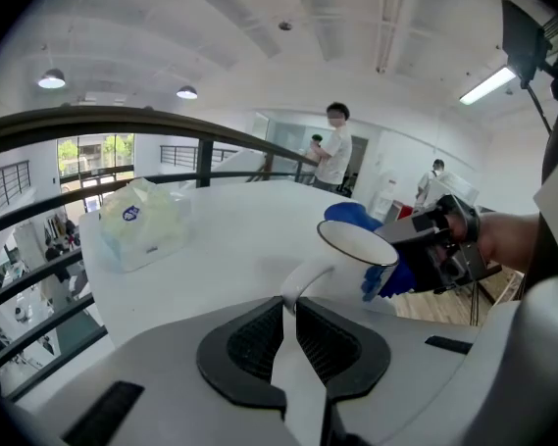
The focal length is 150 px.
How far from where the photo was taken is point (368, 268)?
10.7 centimetres

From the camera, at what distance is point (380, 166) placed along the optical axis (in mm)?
2777

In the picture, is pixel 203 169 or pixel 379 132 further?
pixel 379 132

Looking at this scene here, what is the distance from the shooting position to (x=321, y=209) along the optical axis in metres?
0.586

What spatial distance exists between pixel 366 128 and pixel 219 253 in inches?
163.37

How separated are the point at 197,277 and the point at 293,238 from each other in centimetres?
20.3

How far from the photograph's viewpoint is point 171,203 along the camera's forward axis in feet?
0.599

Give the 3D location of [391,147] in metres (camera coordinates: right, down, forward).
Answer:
(2.447, -1.689, 2.550)

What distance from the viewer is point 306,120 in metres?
3.625

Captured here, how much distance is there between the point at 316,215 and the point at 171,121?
0.618 m

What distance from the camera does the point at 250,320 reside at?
0.071m

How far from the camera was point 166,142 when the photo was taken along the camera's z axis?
4828 millimetres

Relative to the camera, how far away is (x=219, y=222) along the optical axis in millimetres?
312

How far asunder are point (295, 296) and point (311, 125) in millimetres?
4884

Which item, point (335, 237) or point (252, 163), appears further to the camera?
point (252, 163)

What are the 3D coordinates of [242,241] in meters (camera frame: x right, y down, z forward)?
(-0.066, 0.034, 0.263)

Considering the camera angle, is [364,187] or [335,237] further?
[364,187]

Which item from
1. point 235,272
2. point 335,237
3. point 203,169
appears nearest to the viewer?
point 335,237

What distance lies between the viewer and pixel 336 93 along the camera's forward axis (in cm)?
258.3

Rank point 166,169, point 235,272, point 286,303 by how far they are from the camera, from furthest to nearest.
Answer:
1. point 166,169
2. point 235,272
3. point 286,303

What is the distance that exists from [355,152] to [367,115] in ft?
3.853

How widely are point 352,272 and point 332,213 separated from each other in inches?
4.71

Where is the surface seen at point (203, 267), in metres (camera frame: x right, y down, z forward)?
(-0.100, 0.058, 0.181)
